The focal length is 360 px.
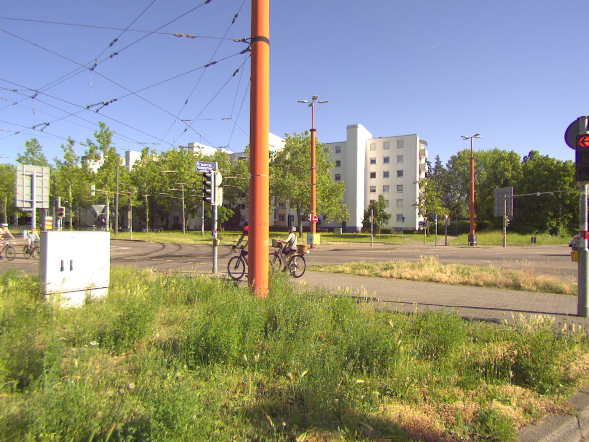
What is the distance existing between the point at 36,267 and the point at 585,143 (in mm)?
9967

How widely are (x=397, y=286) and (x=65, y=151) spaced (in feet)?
175

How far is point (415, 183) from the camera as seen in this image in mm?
72465

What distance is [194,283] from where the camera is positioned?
770 centimetres

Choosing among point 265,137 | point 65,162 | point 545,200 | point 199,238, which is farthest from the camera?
point 545,200

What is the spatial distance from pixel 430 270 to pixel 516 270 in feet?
7.71

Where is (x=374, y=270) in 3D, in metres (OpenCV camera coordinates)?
(2.71, 1.62, 12.51)

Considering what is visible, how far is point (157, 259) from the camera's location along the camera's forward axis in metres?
17.6

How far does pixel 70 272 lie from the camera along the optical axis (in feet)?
21.7

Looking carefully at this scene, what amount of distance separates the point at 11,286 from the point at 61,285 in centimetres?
92

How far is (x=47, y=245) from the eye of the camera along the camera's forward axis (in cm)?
627

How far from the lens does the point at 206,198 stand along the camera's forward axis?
41.4 ft

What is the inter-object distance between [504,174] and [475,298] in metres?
78.1

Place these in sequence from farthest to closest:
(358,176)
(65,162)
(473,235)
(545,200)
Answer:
(358,176) > (545,200) > (473,235) > (65,162)

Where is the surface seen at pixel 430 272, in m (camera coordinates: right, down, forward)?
(4.33, 1.59, 11.75)

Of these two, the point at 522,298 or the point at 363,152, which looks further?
the point at 363,152

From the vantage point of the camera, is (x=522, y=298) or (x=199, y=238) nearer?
(x=522, y=298)

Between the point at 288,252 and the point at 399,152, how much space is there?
6465 centimetres

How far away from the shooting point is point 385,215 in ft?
198

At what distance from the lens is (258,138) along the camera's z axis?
759cm

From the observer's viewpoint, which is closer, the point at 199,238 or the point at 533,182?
the point at 199,238

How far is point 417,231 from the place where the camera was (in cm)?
6279

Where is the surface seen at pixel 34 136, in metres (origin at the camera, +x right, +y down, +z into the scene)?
(-39.87, -12.36, 53.85)
